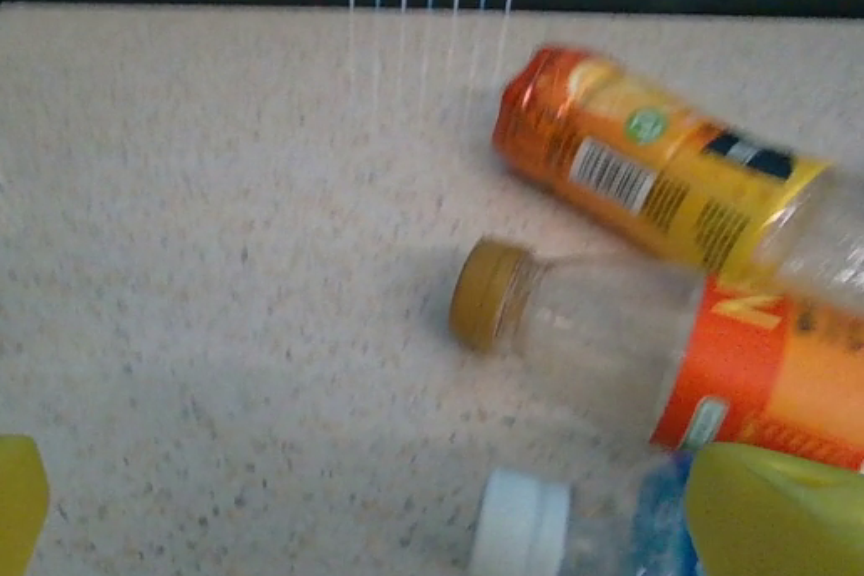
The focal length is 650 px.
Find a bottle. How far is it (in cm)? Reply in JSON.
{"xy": [673, 357], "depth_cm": 18.6}
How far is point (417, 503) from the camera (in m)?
0.204
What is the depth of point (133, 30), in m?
0.440
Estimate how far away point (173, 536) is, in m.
0.197
